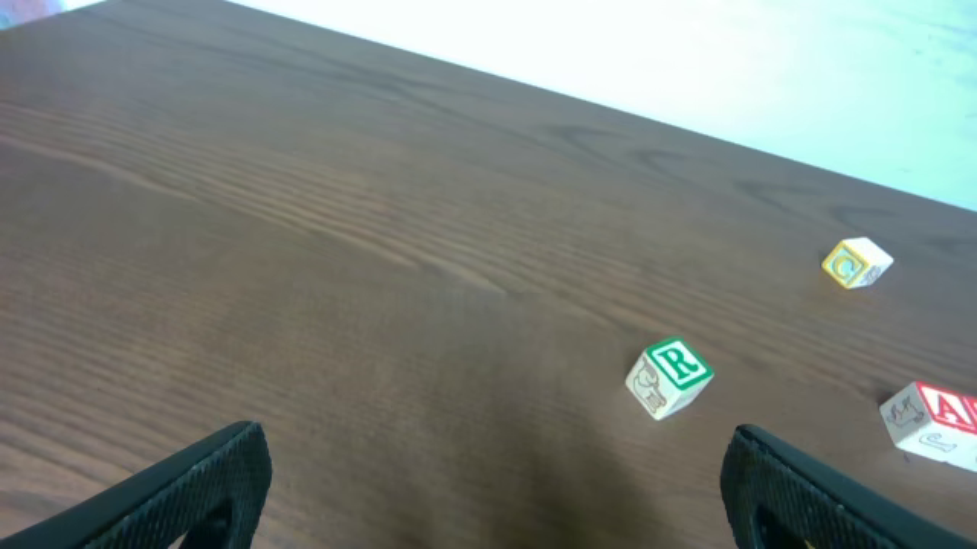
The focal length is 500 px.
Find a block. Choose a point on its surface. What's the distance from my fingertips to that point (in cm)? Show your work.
Where the fingertips would meet: pixel (487, 450), depth ≈ 9.5 cm
Block: pixel (669, 375), depth ≈ 26.5 cm
Forward = object depth - fingertip depth = 26.5 - 9.5 = 17.0 cm
Right of the fingertips ≈ 9.6 cm
Down from the fingertips ≈ 2.0 cm
Total distance = sqrt(forward^2 + right^2 + down^2) = sqrt(17.0^2 + 9.6^2 + 2.0^2) = 19.6 cm
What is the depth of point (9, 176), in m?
0.323
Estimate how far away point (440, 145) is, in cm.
44.9
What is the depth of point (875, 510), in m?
0.063
